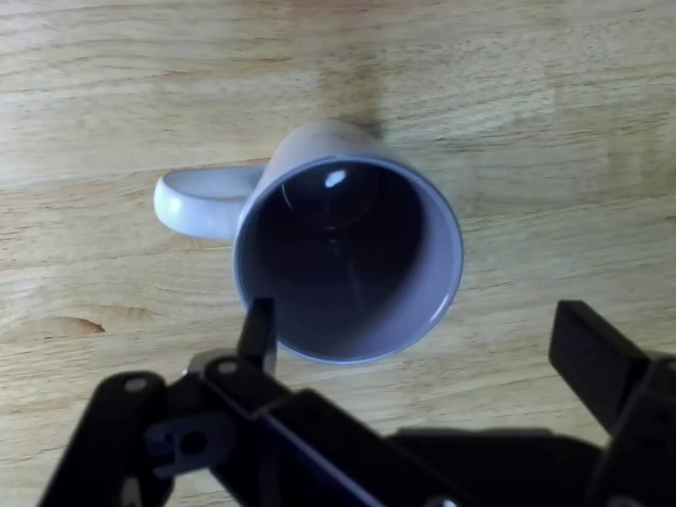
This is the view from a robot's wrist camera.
(1) From where the camera stands, is the spot at [84, 54] or the spot at [67, 380] closer?
[1] the spot at [84, 54]
[2] the spot at [67, 380]
Solution: 1
(2) Guess how far the spot at [613, 337] is from the lens.
[1] 7.9 cm
[2] 2.7 cm
[3] 4.6 cm
[4] 13.4 cm
Solution: 4
(3) Check which of the spot at [419, 104] and the spot at [527, 392] is farther from the camera.
[1] the spot at [419, 104]
[2] the spot at [527, 392]
Solution: 2
(4) is the worktop at [572, 127] further away than 70 cm from cam
[1] Yes
[2] No
Solution: 2
(5) The worktop at [572, 127] is how far from the spot at [84, 54]?
[1] 27.5 cm
[2] 48.5 cm
[3] 15.6 cm
Solution: 1
(6) Give the depth of the spot at [96, 79] relative to the camera.
[1] 27.5 cm
[2] 48.4 cm
[3] 85.3 cm
[4] 15.6 cm
Solution: 1
(7) Determine the distance from the spot at [527, 392] to the spot at [613, 337].
[1] 27.0 cm
[2] 43.9 cm
Solution: 1
(8) Range to the spot at [117, 324]?
[1] 33.4 cm
[2] 21.6 cm
Solution: 1
